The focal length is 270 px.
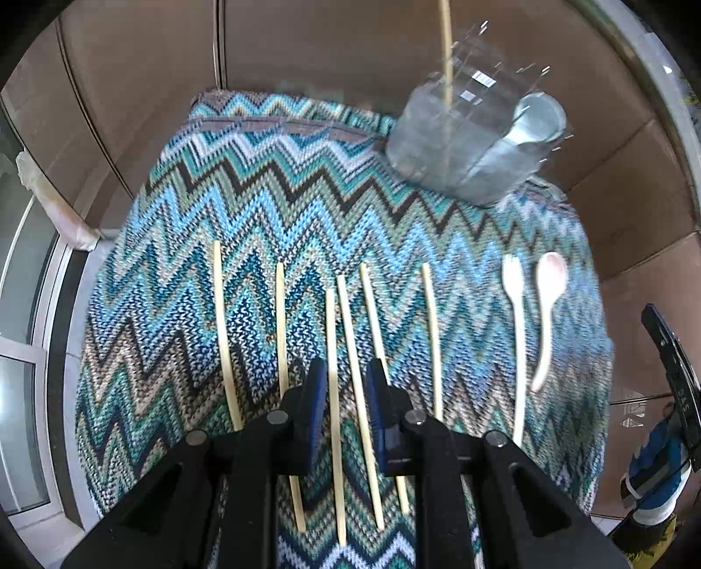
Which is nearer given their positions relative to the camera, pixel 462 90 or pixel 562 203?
pixel 462 90

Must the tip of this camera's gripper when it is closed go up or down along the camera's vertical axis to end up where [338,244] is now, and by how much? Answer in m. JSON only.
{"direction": "up", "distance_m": 0.073}

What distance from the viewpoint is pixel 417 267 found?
0.696 feet

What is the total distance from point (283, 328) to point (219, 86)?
30.3cm

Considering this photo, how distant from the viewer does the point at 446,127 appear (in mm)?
171

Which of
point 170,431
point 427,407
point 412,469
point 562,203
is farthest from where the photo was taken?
point 562,203

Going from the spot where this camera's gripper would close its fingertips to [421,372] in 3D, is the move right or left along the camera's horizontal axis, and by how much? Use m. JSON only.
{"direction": "right", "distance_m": 0.055}

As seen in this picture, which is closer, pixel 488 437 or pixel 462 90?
pixel 488 437

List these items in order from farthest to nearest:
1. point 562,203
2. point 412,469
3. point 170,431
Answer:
point 562,203 > point 170,431 > point 412,469

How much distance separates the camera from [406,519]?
14.8cm

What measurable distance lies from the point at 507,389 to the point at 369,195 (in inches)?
8.35

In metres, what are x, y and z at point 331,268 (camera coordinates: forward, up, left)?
(0.195, 0.019, 0.012)

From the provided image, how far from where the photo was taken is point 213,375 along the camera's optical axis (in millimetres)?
155

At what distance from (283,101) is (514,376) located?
14.71 inches

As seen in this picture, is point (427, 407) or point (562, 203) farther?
point (562, 203)

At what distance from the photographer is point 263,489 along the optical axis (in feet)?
0.16

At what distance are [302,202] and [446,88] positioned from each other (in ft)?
0.51

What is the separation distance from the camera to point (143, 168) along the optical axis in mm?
337

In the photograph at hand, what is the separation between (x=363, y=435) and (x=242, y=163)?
0.24 meters

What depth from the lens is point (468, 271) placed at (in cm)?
22.4

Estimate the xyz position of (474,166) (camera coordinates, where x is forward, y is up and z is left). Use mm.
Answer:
(201, 115, -113)

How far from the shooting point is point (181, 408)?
0.466ft

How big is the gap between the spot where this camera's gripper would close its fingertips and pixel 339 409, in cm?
5.5

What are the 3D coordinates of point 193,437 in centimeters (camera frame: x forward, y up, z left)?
(6.2, -4.2, 4.6)

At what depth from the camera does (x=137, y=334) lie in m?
0.15

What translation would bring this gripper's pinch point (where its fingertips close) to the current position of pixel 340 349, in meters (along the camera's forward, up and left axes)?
(0.049, -0.002, 0.004)

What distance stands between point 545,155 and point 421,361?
0.22m
